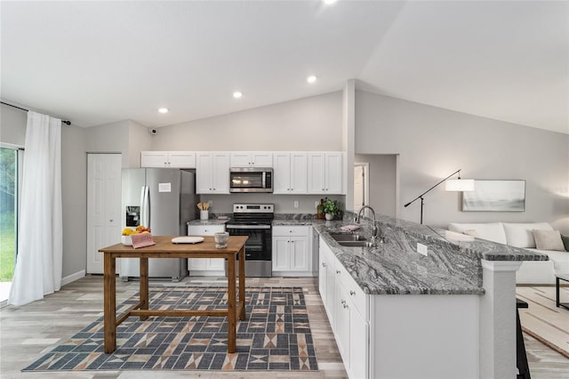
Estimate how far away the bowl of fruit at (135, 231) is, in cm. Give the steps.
Edge pixels: (121, 236), (150, 233)
Real size ≈ 27.1 cm
Size in pixels = √((150 − 121)² + (236 − 233)²) = 29 px
Focal length ≈ 270 px
Distance = focal length × real size ÷ size in pixels = 270 × 27.1 ÷ 29 = 252.3 cm
